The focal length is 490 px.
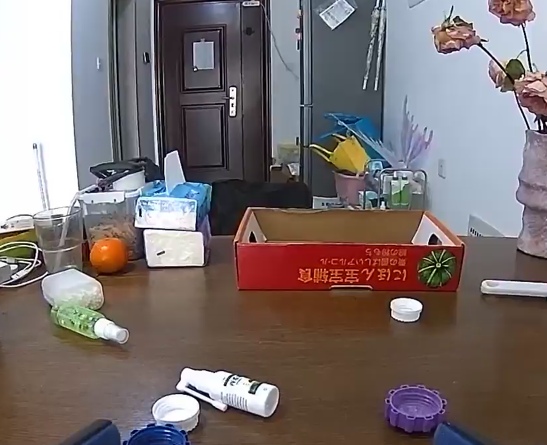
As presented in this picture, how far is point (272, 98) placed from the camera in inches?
195.79

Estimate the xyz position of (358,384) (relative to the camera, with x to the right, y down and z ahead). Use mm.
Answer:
(84, 157, 459)

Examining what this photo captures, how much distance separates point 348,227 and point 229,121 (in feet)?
14.123

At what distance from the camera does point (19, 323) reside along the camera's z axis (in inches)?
23.64

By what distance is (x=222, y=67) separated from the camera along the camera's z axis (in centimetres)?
490.1

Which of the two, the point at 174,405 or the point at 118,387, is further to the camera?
the point at 118,387

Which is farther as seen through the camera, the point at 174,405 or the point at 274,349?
the point at 274,349

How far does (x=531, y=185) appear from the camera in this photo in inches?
32.96

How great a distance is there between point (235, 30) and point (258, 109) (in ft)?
2.890

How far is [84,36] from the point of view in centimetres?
295.1

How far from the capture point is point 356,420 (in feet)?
1.321

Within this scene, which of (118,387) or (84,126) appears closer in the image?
(118,387)

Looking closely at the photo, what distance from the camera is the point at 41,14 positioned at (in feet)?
8.655

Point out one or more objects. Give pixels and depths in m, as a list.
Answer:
- white spray bottle (239, 389): 0.412 m
- white cap (176, 412): 0.393 m
- red cardboard box (348, 259): 0.678 m
- purple cap (415, 409): 0.396 m
- green spray bottle (87, 321): 0.549 m
- brown wooden table (315, 344): 0.538 m

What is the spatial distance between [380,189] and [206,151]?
303.0 cm

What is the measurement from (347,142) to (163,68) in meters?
2.679

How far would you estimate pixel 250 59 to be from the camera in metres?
4.886

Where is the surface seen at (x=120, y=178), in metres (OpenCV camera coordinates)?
(-0.266, -0.082, 0.836)
